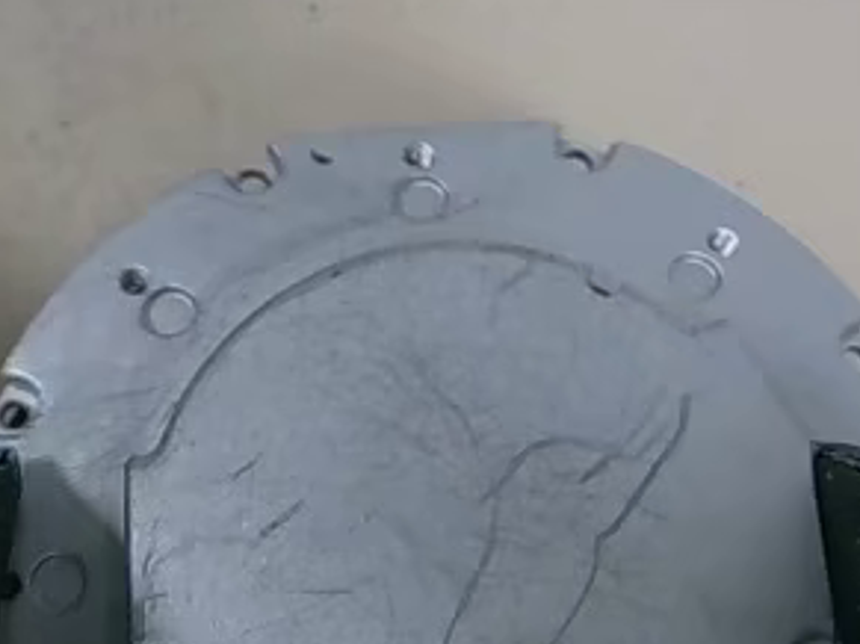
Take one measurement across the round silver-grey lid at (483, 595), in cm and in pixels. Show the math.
Real span ≈ 6.4 cm
Endpoints: (25, 595), (826, 595)
Apparent span = 826 - 25 = 801 px
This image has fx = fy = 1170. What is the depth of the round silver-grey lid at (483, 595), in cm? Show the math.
Depth = focal length * real span / apparent span = 1170 * 6.4 / 801 = 9.3 cm
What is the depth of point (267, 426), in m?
0.097
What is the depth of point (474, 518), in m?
0.093
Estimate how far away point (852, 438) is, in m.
0.099
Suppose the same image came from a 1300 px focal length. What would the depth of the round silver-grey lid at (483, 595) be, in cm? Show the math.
Depth = focal length * real span / apparent span = 1300 * 6.4 / 801 = 10.4 cm
